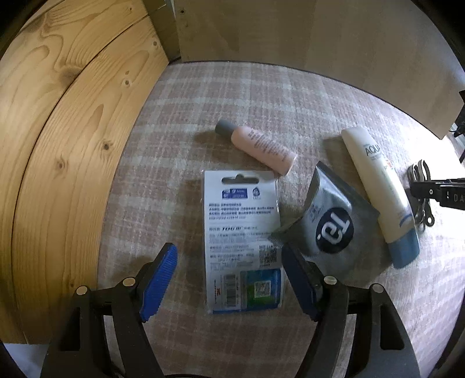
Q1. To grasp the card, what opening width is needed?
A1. Something like 1.5 inches.

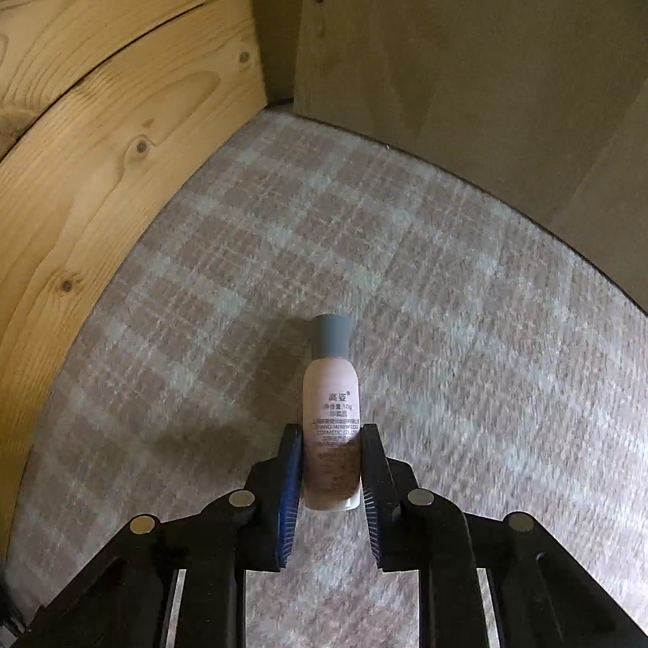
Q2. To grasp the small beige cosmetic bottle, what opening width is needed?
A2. Something like 0.8 inches.

